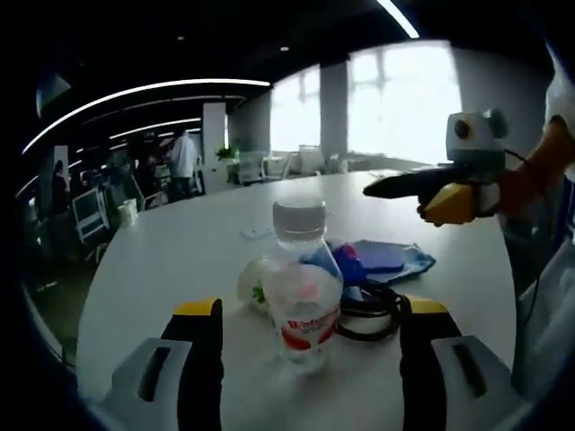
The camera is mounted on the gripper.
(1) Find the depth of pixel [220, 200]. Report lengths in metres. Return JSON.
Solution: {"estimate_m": 0.786}
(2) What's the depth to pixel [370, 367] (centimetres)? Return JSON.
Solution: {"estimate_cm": 15.5}
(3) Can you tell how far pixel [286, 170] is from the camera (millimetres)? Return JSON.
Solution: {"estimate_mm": 1892}
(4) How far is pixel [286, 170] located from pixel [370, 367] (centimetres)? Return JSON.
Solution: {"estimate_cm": 188.3}
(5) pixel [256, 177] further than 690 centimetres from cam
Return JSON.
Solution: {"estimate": false}
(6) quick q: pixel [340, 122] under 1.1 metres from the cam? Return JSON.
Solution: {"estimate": false}
